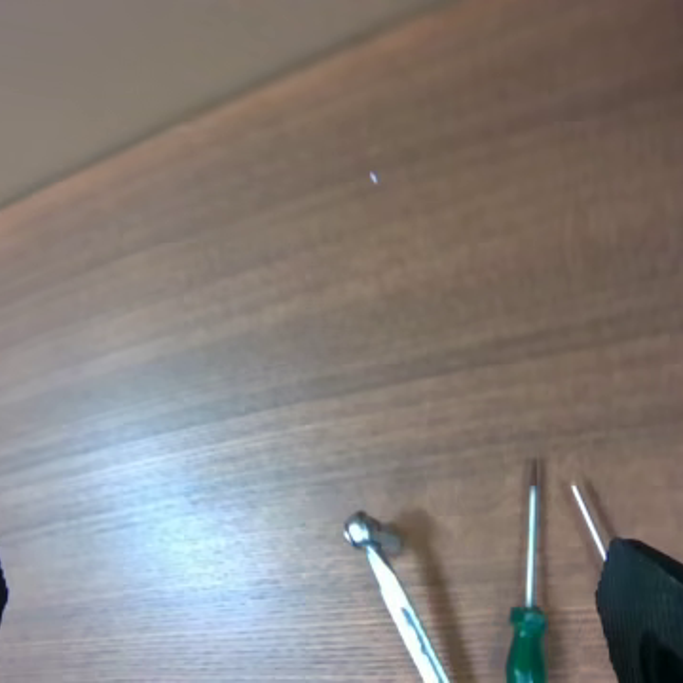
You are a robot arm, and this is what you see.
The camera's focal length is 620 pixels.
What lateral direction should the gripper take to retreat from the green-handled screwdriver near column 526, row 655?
Left.
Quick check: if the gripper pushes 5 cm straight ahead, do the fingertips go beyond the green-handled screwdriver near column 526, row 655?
No.
